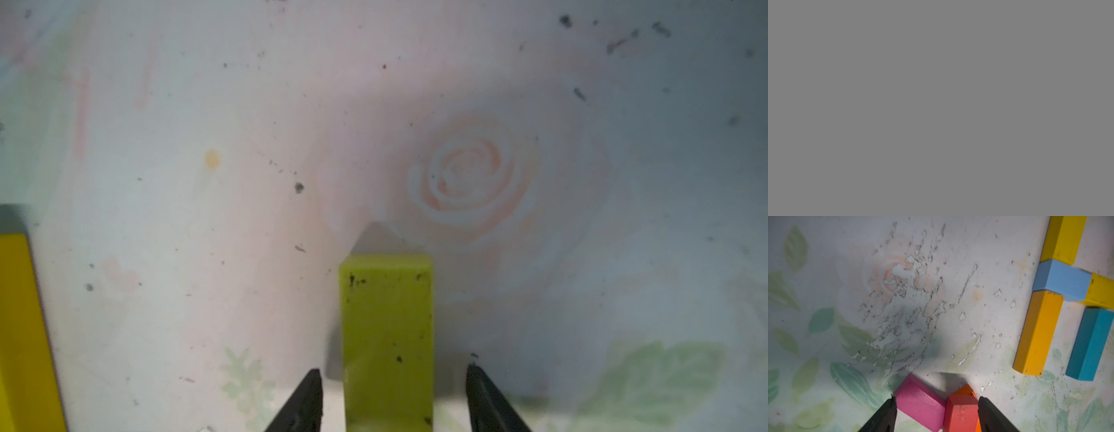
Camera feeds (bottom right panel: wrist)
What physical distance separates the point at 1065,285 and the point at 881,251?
189 millimetres

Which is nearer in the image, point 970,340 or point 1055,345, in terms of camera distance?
point 970,340

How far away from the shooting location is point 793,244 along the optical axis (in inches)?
3.72

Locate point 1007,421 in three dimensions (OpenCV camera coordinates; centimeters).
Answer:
(3.9, 4.7, 6.7)

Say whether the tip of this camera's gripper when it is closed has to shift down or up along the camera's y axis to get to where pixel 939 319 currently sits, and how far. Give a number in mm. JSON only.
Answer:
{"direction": "up", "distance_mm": 61}

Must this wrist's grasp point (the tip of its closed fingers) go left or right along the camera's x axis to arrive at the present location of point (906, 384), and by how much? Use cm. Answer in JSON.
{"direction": "left", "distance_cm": 3.0}

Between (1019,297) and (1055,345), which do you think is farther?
(1055,345)

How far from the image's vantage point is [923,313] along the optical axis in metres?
0.121

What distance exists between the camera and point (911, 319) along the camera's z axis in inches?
4.72

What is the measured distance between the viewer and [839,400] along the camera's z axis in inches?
4.63

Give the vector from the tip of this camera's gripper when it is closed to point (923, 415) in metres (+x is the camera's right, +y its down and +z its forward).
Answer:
(-0.015, 0.030, 0.028)

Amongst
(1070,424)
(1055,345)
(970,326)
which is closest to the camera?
(970,326)

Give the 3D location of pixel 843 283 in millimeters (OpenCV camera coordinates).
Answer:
(-81, -38, 105)

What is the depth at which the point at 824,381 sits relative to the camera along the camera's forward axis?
0.113 metres

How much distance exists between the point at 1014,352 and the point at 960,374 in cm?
7.2

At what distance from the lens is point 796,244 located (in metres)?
0.095

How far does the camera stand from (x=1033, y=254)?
0.442 ft

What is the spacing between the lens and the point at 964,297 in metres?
0.127

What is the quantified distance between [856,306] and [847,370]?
5.7cm

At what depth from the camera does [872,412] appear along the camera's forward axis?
12.6 cm

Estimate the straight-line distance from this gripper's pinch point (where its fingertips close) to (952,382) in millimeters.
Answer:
46

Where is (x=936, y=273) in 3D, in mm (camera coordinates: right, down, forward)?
(-2, -52, 118)

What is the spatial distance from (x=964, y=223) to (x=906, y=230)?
5.5 centimetres

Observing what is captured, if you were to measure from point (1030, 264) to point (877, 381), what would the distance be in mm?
203

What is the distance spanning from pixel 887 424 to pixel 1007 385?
14.5cm

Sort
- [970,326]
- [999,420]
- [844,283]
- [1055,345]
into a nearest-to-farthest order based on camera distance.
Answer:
[999,420] < [844,283] < [970,326] < [1055,345]

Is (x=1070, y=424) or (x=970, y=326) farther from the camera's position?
(x=1070, y=424)
